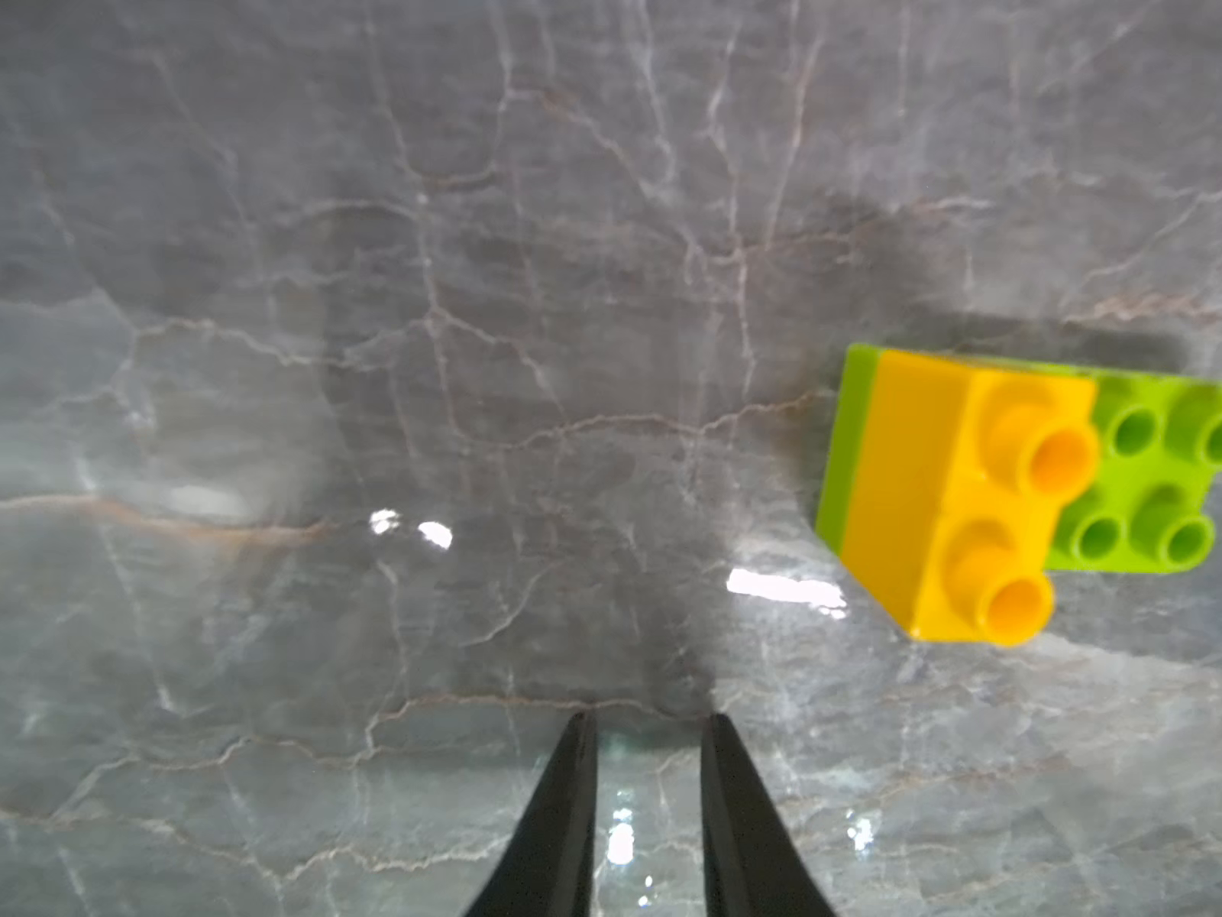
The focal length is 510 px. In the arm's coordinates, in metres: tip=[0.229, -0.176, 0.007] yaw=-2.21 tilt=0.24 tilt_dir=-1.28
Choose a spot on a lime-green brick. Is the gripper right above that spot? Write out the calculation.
Lime-green brick: at (1149, 476)
Going straight down, the gripper lands at: (642, 741)
Error right in the image ≈ 0.075 m
Error up in the image ≈ 0.050 m
Image right, in the arm's axes = (cos(yaw), sin(yaw)) = (cos(-2.21), sin(-2.21)) = (-0.597, -0.803)
Image up, in the arm's axes = (-sin(yaw), cos(yaw)) = (0.803, -0.597)
Move = error right × image right + error up × image up = 0.075 × (-0.597, -0.803) + 0.050 × (0.803, -0.597) = (-0.005, -0.090) m
New position = tip + move = (0.229, -0.176) + (-0.005, -0.090) = (0.224, -0.266) m
Distance to move = √((-0.005)² + (-0.090)²) = 0.090 m
Lined up (within 0.02 m)? 0.090 ≥ 0.02, so no
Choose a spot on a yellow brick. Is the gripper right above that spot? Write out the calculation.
Yellow brick: at (929, 490)
Going straight down, the gripper lands at: (642, 741)
Error right in the image ≈ 0.033 m
Error up in the image ≈ 0.053 m
Image right, in the arm's axes = (cos(yaw), sin(yaw)) = (cos(-2.21), sin(-2.21)) = (-0.597, -0.803)
Image up, in the arm's axes = (-sin(yaw), cos(yaw)) = (0.803, -0.597)
Move = error right × image right + error up × image up = 0.033 × (-0.597, -0.803) + 0.053 × (0.803, -0.597) = (0.023, -0.058) m
New position = tip + move = (0.229, -0.176) + (0.023, -0.058) = (0.252, -0.234) m
Distance to move = √(0.023² + (-0.058)²) = 0.062 m
Lined up (within 0.02 m)? 0.062 ≥ 0.02, so no
